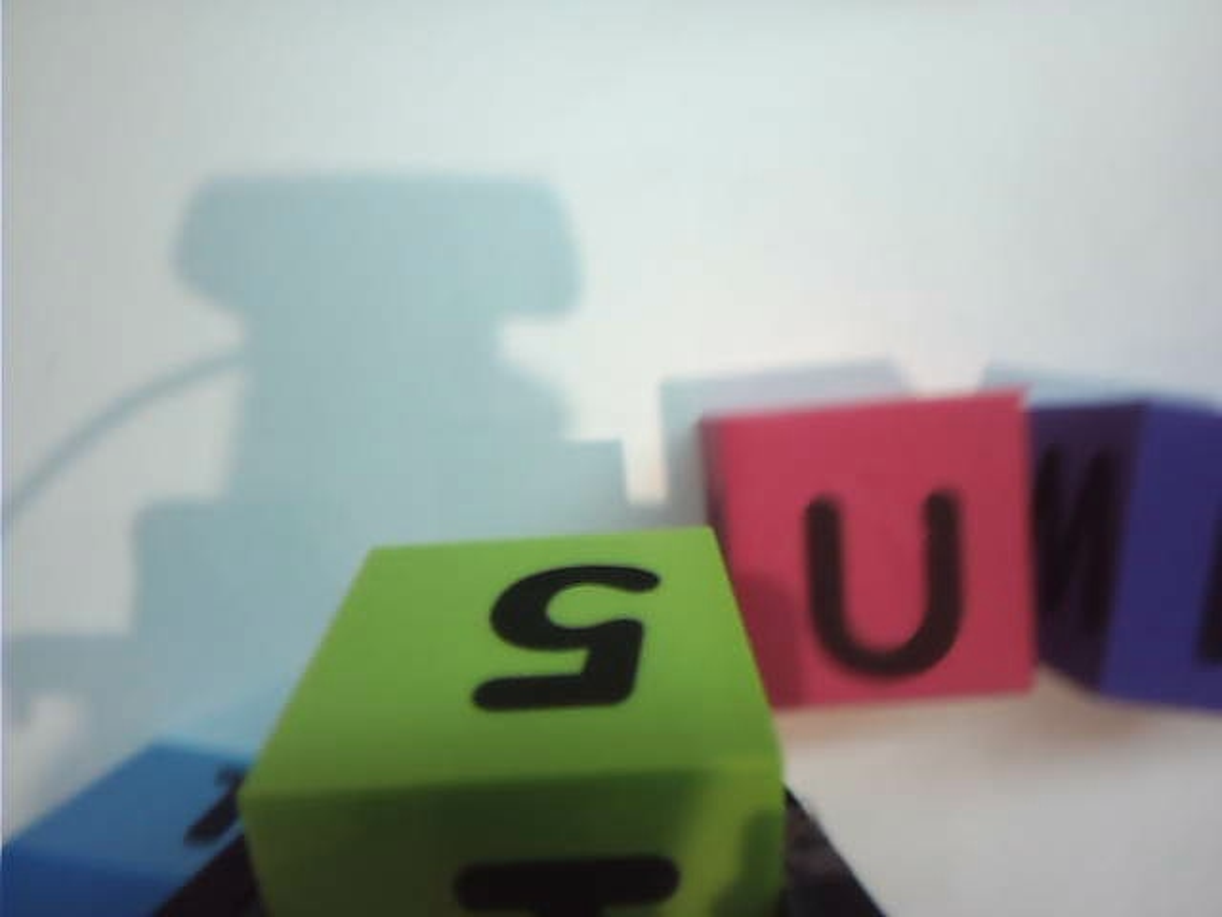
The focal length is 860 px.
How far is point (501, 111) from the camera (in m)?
0.19
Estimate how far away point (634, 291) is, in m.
0.20
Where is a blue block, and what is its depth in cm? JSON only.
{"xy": [1127, 507], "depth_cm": 14.8}
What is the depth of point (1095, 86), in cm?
19.2
